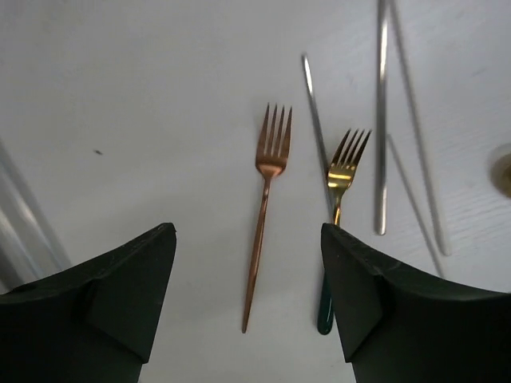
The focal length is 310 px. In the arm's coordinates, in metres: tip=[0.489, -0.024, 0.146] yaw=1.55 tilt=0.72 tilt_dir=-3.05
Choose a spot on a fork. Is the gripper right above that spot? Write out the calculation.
Fork: pixel (272, 155)
Spot straight below the gripper: (265, 189)
Error right in the image ~ 0.006 m
Error up in the image ~ 0.029 m
Image right, in the arm's axes = (cos(yaw), sin(yaw)) = (cos(1.55), sin(1.55)) = (0.021, 1.000)
Image up, in the arm's axes = (-sin(yaw), cos(yaw)) = (-1.000, 0.021)
Move = error right * image right + error up * image up = 0.006 * (0.021, 1.000) + 0.029 * (-1.000, 0.021) = (-0.029, 0.007) m
Goal = tip + move = (0.489, -0.024) + (-0.029, 0.007) = (0.460, -0.017) m
Length of the move = sqrt((-0.029)**2 + 0.007**2) = 0.030 m
Lined up (within 0.02 m)? 0.030 >= 0.02, so no
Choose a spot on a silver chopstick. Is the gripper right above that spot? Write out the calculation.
Silver chopstick: pixel (380, 221)
Spot straight below the gripper: (265, 189)
Error right in the image ~ 0.100 m
Error up in the image ~ -0.028 m
Image right, in the arm's axes = (cos(yaw), sin(yaw)) = (cos(1.55), sin(1.55)) = (0.021, 1.000)
Image up, in the arm's axes = (-sin(yaw), cos(yaw)) = (-1.000, 0.021)
Move = error right * image right + error up * image up = 0.100 * (0.021, 1.000) + (-0.028) * (-1.000, 0.021) = (0.030, 0.099) m
Goal = tip + move = (0.489, -0.024) + (0.030, 0.099) = (0.519, 0.075) m
Length of the move = sqrt(0.030**2 + 0.099**2) = 0.103 m
Lined up (within 0.02 m)? 0.103 >= 0.02, so no
